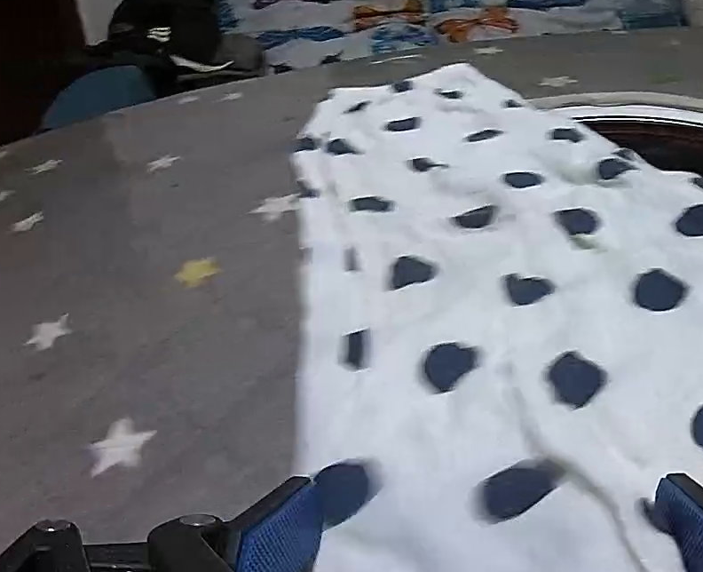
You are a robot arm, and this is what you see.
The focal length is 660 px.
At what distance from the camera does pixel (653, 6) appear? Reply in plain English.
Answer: Close to 1804 mm.
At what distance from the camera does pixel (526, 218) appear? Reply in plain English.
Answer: Close to 282 mm.
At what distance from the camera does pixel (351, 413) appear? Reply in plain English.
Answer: Close to 195 mm.
